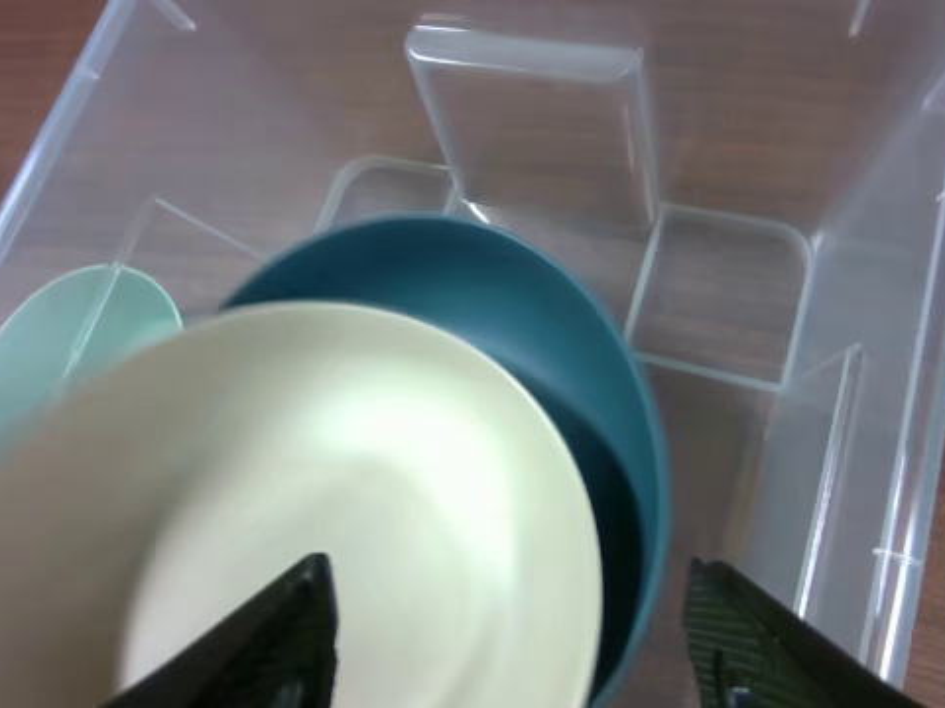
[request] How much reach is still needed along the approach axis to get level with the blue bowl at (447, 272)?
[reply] 174 mm
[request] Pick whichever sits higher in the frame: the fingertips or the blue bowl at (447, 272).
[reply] The blue bowl at (447, 272)
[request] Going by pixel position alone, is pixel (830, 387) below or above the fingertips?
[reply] Above
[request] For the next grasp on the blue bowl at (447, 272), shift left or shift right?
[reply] Left
